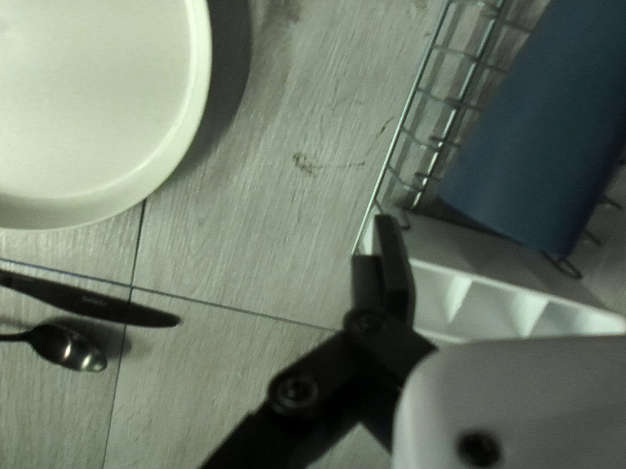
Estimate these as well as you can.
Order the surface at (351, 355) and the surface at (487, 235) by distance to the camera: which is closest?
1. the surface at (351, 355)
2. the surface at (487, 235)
1
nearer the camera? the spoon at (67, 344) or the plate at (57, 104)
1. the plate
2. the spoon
1
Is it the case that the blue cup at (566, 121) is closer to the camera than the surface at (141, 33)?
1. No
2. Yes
2
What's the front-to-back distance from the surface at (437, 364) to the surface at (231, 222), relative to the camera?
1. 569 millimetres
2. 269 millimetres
2
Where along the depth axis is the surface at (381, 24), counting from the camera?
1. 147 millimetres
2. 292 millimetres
2
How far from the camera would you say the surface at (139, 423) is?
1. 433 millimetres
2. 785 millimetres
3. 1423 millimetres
1
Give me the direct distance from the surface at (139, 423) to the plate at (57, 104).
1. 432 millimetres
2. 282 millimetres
2
